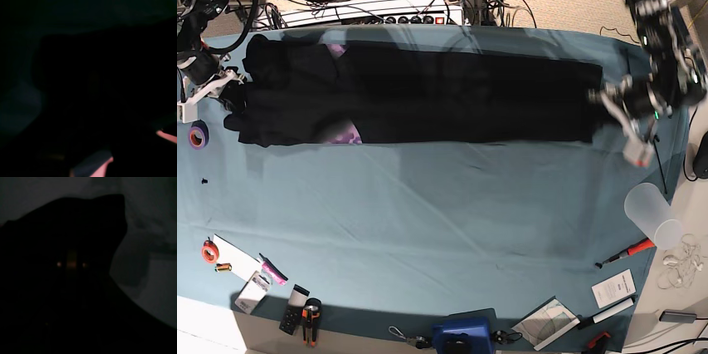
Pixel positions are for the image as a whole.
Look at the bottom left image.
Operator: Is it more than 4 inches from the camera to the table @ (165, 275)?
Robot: Yes
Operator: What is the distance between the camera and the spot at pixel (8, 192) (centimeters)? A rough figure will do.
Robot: About 22 centimeters.
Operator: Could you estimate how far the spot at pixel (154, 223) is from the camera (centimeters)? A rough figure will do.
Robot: I'd say 17 centimeters.
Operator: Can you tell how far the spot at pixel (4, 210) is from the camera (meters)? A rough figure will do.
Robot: I'd say 0.22 meters.
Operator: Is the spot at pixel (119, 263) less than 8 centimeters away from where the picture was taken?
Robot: No
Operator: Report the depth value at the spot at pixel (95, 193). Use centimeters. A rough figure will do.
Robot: That's 19 centimeters.
